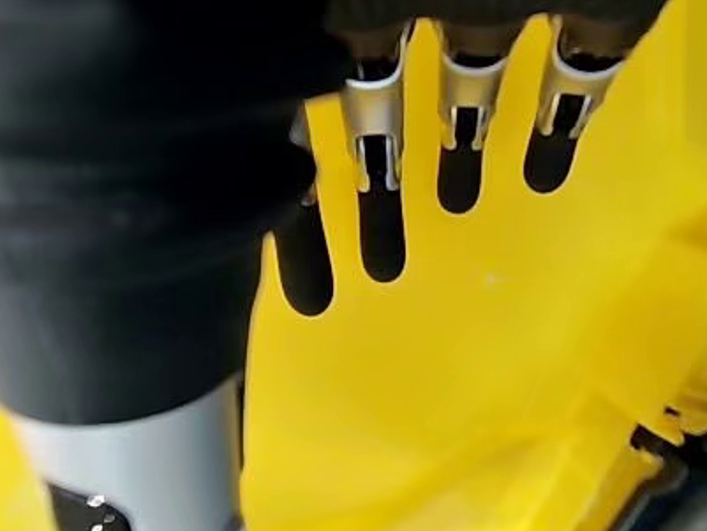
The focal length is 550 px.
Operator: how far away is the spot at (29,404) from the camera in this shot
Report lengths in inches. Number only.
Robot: 2.7
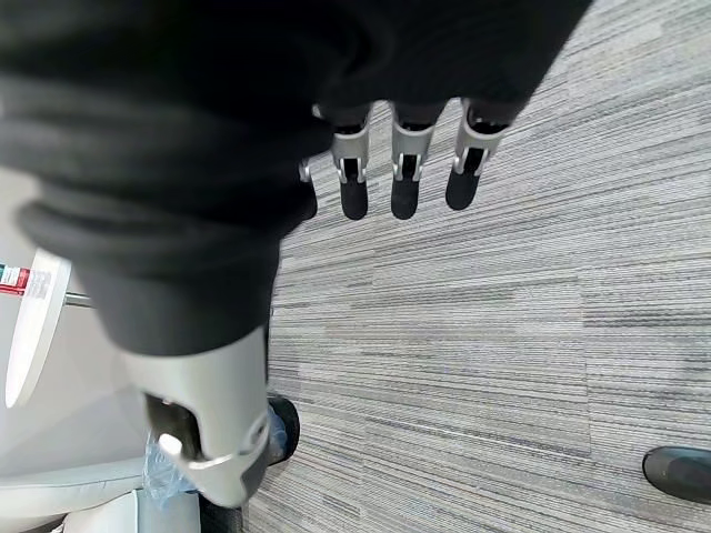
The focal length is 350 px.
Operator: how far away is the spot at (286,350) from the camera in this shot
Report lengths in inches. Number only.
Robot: 41.2
